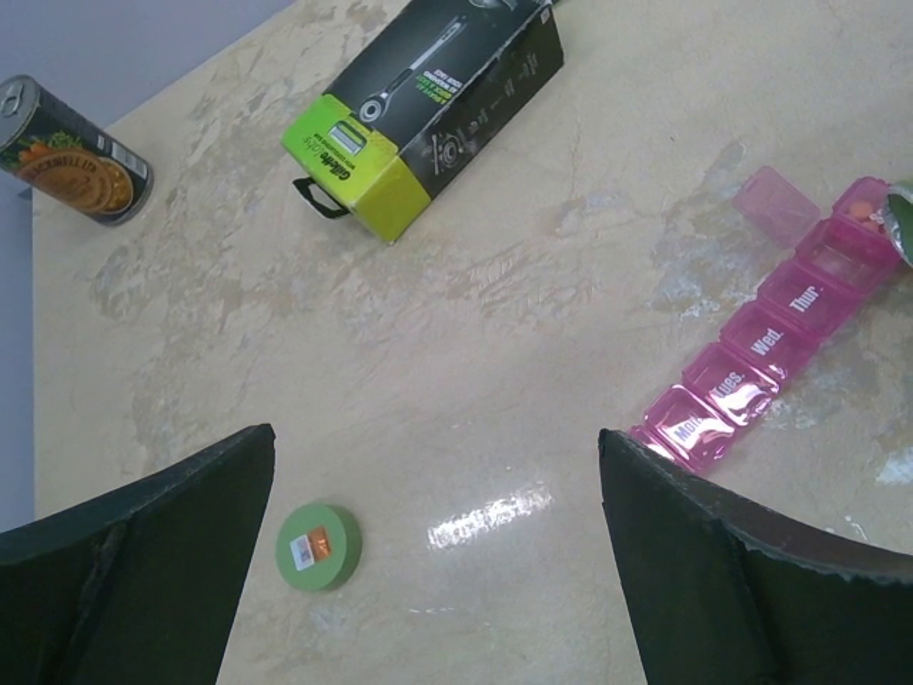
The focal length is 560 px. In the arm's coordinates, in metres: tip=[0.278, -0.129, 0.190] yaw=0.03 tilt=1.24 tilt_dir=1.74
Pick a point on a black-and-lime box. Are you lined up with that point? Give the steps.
Black-and-lime box: at (454, 67)
Going straight down, the gripper lands at: (565, 500)
Gap right in the image ≈ -0.041 m
Gap up in the image ≈ 0.266 m
Image right, in the arm's axes = (cos(yaw), sin(yaw)) = (cos(0.03), sin(0.03)) = (1.000, 0.030)
Image up, in the arm's axes = (-sin(yaw), cos(yaw)) = (-0.030, 1.000)
Move = gap right × image right + gap up × image up = -0.041 × (1.000, 0.030) + 0.266 × (-0.030, 1.000) = (-0.049, 0.265) m
New position = tip + move = (0.278, -0.129) + (-0.049, 0.265) = (0.229, 0.136) m
Distance to move = √((-0.049)² + 0.265²) = 0.269 m
Lined up (within 0.02 m)? 0.269 ≥ 0.02, so no
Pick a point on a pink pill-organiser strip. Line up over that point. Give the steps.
Pink pill-organiser strip: at (813, 293)
Going straight down, the gripper lands at: (565, 500)
Gap right in the image ≈ 0.134 m
Gap up in the image ≈ 0.090 m
Image right, in the arm's axes = (cos(yaw), sin(yaw)) = (cos(0.03), sin(0.03)) = (1.000, 0.030)
Image up, in the arm's axes = (-sin(yaw), cos(yaw)) = (-0.030, 1.000)
Move = gap right × image right + gap up × image up = 0.134 × (1.000, 0.030) + 0.090 × (-0.030, 1.000) = (0.131, 0.094) m
New position = tip + move = (0.278, -0.129) + (0.131, 0.094) = (0.409, -0.035) m
Distance to move = √(0.131² + 0.094²) = 0.161 m
Lined up already (within 0.02 m)? 0.161 ≥ 0.02, so no
